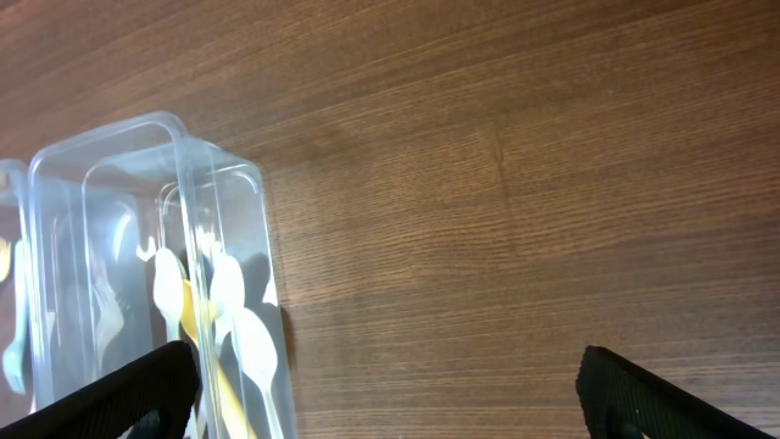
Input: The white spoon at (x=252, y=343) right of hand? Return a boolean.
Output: false
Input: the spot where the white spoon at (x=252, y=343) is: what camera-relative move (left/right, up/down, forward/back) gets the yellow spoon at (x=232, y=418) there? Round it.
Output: 2 centimetres to the right, then 6 centimetres up, then 1 centimetre back
